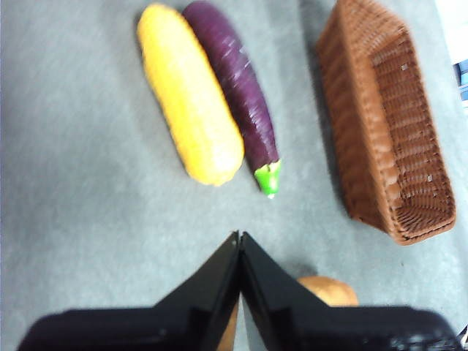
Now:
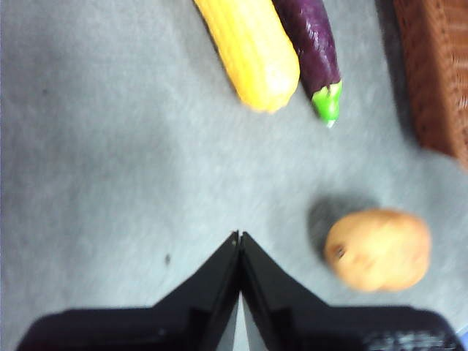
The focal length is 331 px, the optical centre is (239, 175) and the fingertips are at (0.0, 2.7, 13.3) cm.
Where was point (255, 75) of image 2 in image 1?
[203, 155]
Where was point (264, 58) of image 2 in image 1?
[211, 141]
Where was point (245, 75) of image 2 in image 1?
[193, 154]
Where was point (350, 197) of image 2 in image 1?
[289, 264]
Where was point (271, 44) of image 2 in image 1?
[218, 128]
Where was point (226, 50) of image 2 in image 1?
[177, 131]
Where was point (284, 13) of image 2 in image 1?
[231, 101]
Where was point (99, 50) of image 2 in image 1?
[55, 126]
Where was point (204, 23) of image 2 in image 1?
[159, 105]
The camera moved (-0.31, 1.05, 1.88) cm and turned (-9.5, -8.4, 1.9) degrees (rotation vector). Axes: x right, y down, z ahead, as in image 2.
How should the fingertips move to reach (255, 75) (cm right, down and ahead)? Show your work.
In image 1: (203, 155)
Lens distortion: small
With the camera's turn undone = (203, 155) rotated by (9.5, 8.4, -1.9) degrees = (250, 99)
Shift in y = 99 - 75 = 24 px
Pixels from centre = 99 - 175 = -76 px
Depth = (focal length * move down - pixels from centre * move ahead) / shift = (331 * 1.05 - (-76) * 1.88) / 24 = (347.55 - (-142.88)) / 24 = 490.43 / 24 = 20.4 cm
Right of the camera = (x - centre x) * depth / focal length = (255 - 239) * 20.4 / 331 = 1.0 cm
Down from the camera = (y - centre y) * depth / focal length = (75 - 175) * 20.4 / 331 = -6.2 cm
From the fingertips = (right, down, depth) - fingertips = (1.0, -6.2, 20.4) - (0.0, 2.7, 13.3) = (1.0, -8.9, 7.1) cm
Between the fingers? no
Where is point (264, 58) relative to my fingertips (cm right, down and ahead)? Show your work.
In image 1: (211, 141)
Lens distortion: small
With the camera's turn undone = (211, 141) rotated by (9.5, 8.4, -1.9) degrees = (258, 84)
Shift in y = 84 - 58 = 26 px
Pixels from centre = 84 - 175 = -91 px
Depth = (focal length * move down - pixels from centre * move ahead) / shift = (331 * 1.05 - (-91) * 1.88) / 26 = (347.55 - (-171.08)) / 26 = 518.63 / 26 = 19.9 cm
Right of the camera = (x - centre x) * depth / focal length = (264 - 239) * 19.9 / 331 = 1.5 cm
Down from the camera = (y - centre y) * depth / focal length = (58 - 175) * 19.9 / 331 = -7.0 cm
From the fingertips = (right, down, depth) - fingertips = (1.5, -7.0, 19.9) - (0.0, 2.7, 13.3) = (1.5, -9.7, 6.6) cm
Between the fingers? no
